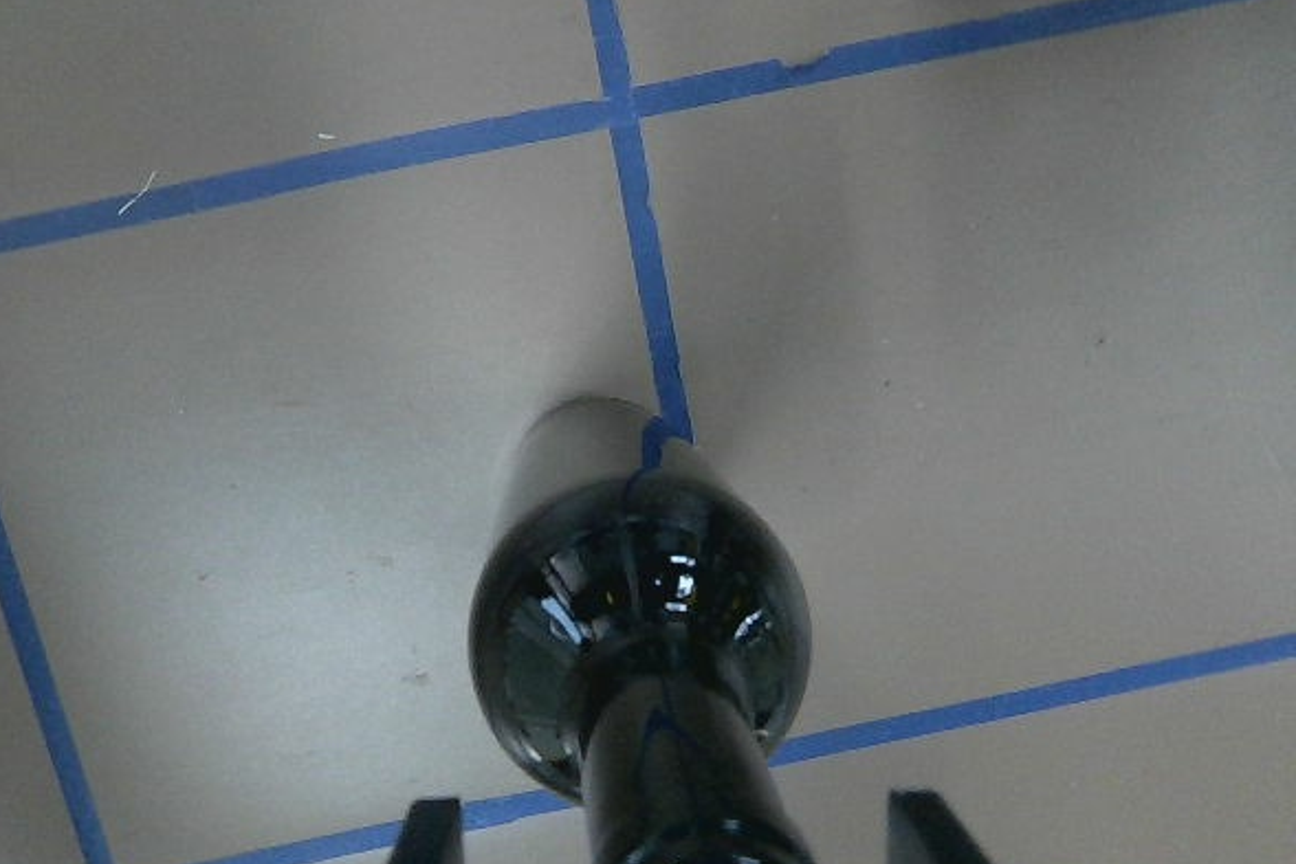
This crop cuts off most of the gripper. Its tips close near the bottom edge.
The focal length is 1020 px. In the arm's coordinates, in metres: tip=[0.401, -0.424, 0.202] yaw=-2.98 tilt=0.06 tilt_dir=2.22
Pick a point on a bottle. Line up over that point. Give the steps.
Bottle: at (643, 636)
Going straight down, the gripper lands at: (614, 544)
Gap right in the picture ≈ -0.003 m
Gap up in the picture ≈ 0.025 m (measured in the arm's xy plane; from this camera angle, the point appears below the landing spot)
Picture right, in the arm's axes = (cos(yaw), sin(yaw)) = (cos(-2.98), sin(-2.98)) = (-0.987, -0.161)
Picture up, in the arm's axes = (-sin(yaw), cos(yaw)) = (0.161, -0.987)
Move = gap right · picture right + gap up · picture up = -0.003 · (-0.987, -0.161) + 0.025 · (0.161, -0.987) = (0.007, -0.024) m
Goal = tip + move = (0.401, -0.424) + (0.007, -0.024) = (0.408, -0.448) m
Distance to move = √(0.007² + (-0.024)²) = 0.025 m
Lined up to begin with (within 0.02 m)? 0.025 ≥ 0.02, so no
